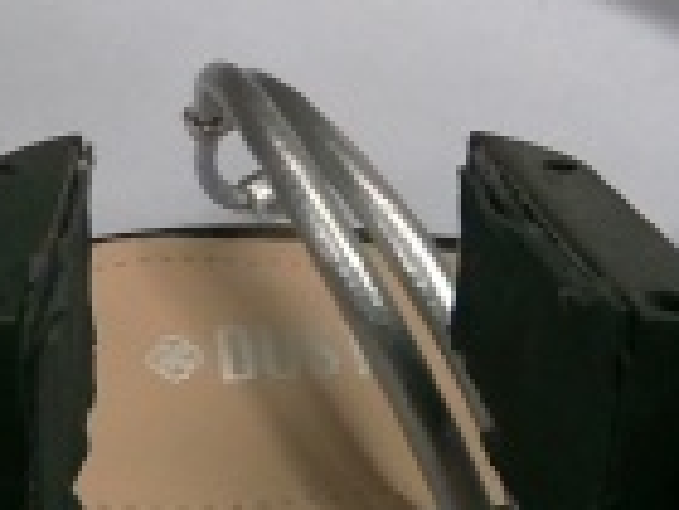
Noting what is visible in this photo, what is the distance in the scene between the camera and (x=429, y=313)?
0.121 meters

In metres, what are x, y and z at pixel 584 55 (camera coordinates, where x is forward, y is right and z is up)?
(0.262, 0.058, 0.049)

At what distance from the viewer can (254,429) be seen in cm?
14.0

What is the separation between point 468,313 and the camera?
106 millimetres

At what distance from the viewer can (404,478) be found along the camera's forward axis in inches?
5.55

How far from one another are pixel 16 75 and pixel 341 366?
146 millimetres

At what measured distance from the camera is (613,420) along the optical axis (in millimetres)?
78

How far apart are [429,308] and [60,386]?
2.05 inches

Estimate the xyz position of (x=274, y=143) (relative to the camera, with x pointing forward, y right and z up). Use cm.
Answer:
(13.5, -0.9, 1.4)

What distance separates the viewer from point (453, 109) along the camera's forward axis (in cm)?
25.0

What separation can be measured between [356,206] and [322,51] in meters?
0.140

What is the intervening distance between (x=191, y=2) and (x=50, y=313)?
8.16 inches

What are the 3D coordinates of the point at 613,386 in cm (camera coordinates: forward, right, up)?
(7.7, 1.9, -0.9)

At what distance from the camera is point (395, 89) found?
0.253 meters

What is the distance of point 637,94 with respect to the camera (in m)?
0.255

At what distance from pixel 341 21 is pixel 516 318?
0.191 metres

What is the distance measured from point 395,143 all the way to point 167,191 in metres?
0.053

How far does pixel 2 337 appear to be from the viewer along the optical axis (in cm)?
7.1
